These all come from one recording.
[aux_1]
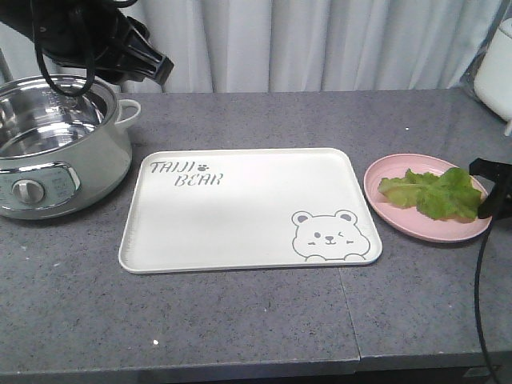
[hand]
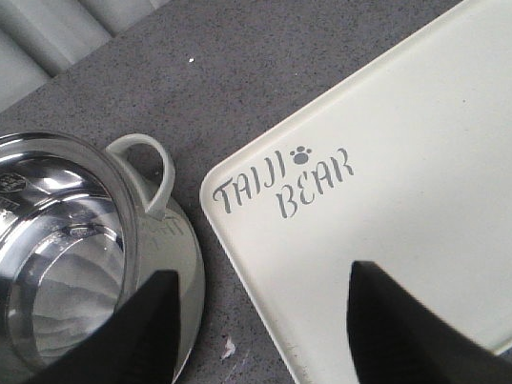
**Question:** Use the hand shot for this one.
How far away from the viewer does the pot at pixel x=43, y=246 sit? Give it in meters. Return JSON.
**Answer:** {"value_m": 0.453}

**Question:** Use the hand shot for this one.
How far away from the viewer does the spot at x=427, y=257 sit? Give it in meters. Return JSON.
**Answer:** {"value_m": 0.388}

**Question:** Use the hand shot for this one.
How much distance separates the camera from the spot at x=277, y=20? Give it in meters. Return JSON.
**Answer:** {"value_m": 0.533}

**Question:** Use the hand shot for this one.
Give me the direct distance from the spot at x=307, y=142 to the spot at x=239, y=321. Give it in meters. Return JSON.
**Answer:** {"value_m": 0.179}

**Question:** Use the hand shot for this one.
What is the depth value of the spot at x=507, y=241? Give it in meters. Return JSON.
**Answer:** {"value_m": 0.374}

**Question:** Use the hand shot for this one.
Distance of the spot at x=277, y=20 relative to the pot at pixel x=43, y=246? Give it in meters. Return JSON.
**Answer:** {"value_m": 0.343}

